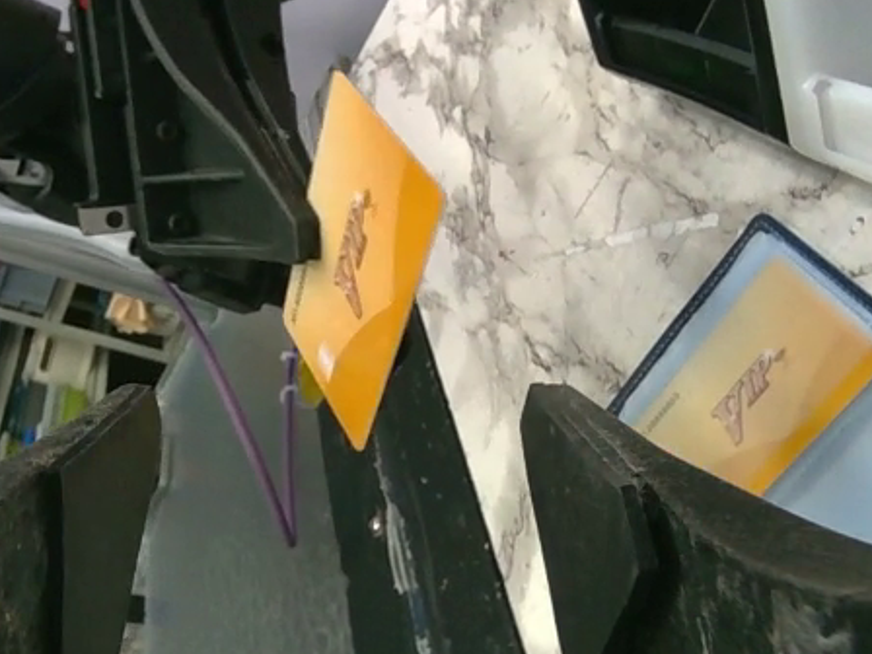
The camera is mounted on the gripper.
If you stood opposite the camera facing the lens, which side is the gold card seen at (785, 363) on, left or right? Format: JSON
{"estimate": "left"}

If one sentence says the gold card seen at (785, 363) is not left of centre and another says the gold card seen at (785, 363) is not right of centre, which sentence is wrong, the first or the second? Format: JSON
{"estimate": "the second"}

